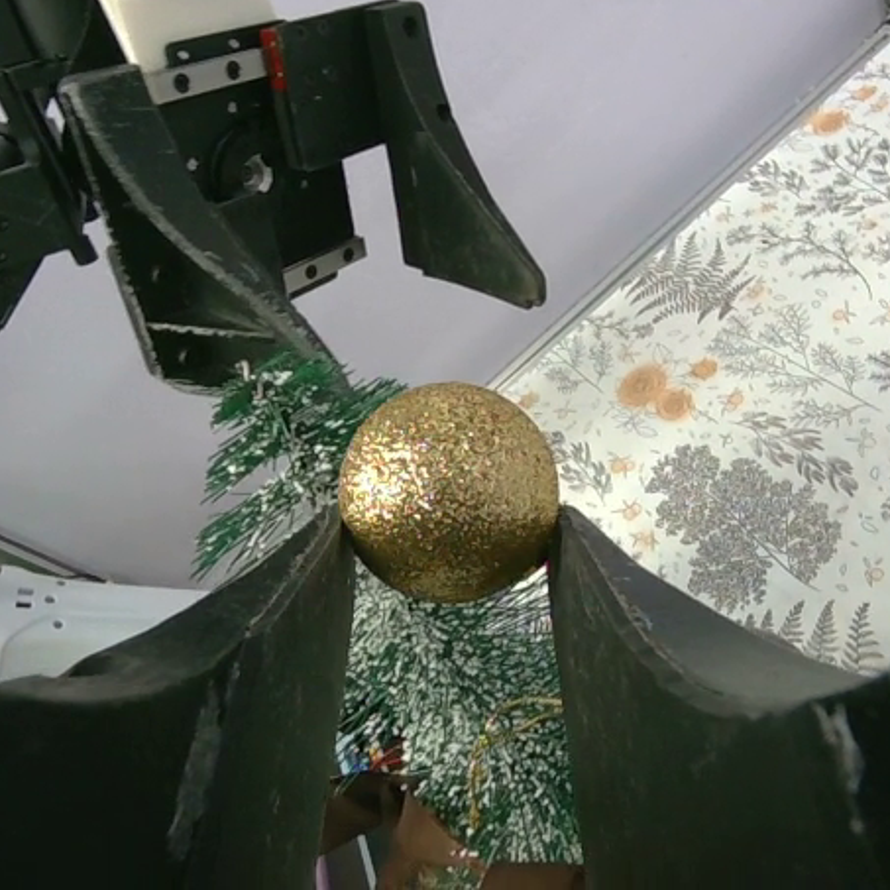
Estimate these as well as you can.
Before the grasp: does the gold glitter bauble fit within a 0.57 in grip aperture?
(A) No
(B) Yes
(A) No
